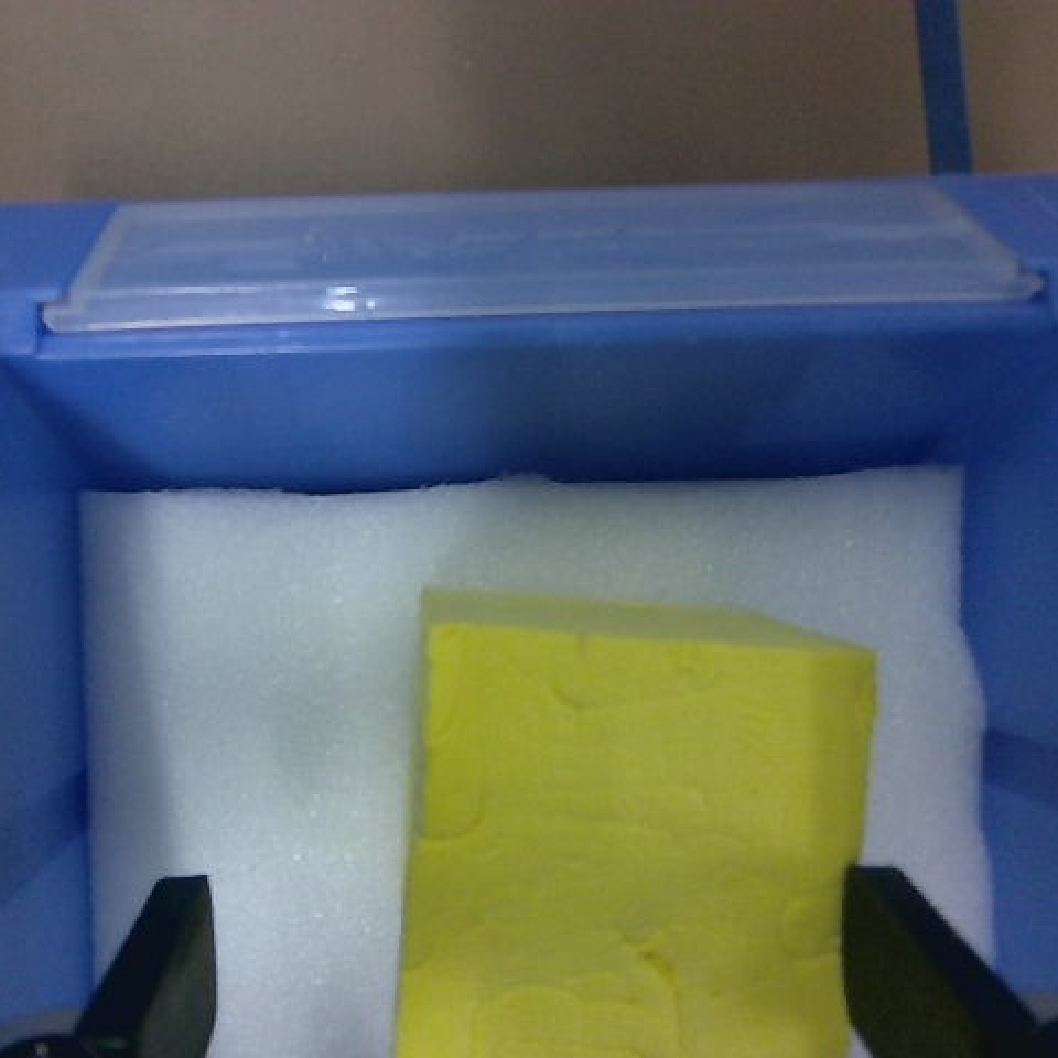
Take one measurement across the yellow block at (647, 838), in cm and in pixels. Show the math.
Real size ≈ 6.2 cm
Edge pixels: (418, 823), (857, 853)
Apparent size = √((857 − 418)² + (853 − 823)²) = 440 px
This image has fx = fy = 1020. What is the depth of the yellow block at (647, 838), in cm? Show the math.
Depth = focal length × real size / apparent size = 1020 × 6.2 / 440 = 14.4 cm
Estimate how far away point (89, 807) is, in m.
0.19
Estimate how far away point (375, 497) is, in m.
0.20
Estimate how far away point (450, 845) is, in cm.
14.3
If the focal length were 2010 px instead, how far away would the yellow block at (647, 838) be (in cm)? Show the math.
Depth = focal length × real size / apparent size = 2010 × 6.2 / 440 = 28.3 cm
